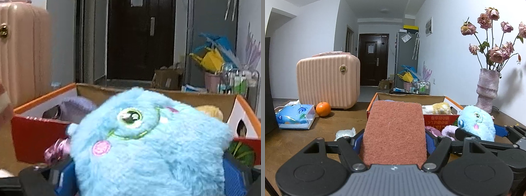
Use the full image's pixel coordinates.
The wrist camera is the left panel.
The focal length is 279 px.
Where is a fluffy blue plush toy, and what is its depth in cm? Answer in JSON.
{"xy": [150, 154], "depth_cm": 11.7}
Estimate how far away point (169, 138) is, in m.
0.12
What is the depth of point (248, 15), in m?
2.41
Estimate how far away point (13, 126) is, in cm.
33.7
